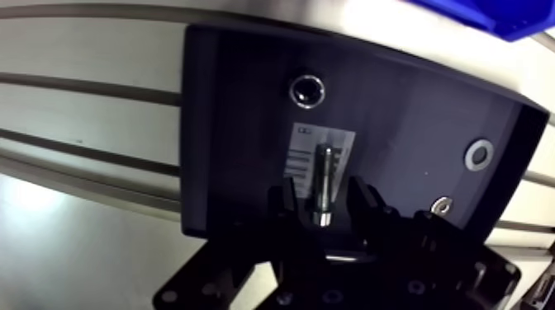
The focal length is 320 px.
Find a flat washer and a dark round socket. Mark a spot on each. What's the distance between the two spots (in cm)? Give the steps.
Flat washer: pixel (481, 154), depth ≈ 17.5 cm
Dark round socket: pixel (307, 90), depth ≈ 15.7 cm
Offset in the image plane ≈ 12.6 cm
Depth offset = 17.5 - 15.7 = 1.8 cm
Distance = sqrt(offset in the image plane^2 + depth offset^2) = sqrt(12.6^2 + 1.8^2) = 12.7 cm
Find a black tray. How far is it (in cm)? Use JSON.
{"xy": [230, 124], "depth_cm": 17.7}
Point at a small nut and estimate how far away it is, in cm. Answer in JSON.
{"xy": [443, 205], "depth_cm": 19.8}
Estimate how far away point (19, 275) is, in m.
0.28
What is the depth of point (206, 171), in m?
0.17
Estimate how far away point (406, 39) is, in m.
0.15
